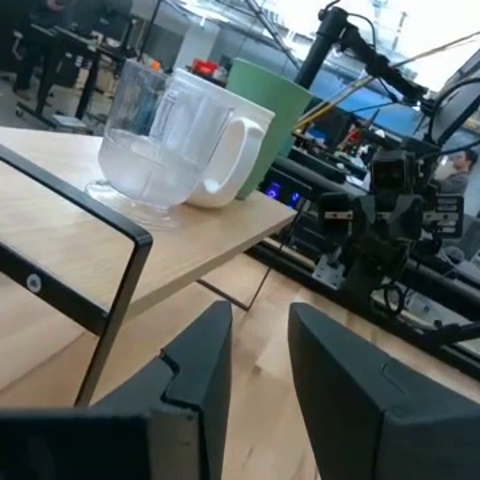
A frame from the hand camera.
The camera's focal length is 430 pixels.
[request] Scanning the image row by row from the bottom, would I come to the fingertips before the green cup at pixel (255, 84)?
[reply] Yes.
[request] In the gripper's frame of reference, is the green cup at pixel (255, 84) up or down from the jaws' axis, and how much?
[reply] Up 5.8 cm.
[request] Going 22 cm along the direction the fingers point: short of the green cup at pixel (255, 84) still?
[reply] Yes.
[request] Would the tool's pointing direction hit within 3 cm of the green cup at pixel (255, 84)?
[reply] No.
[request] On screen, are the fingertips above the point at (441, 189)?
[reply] No.
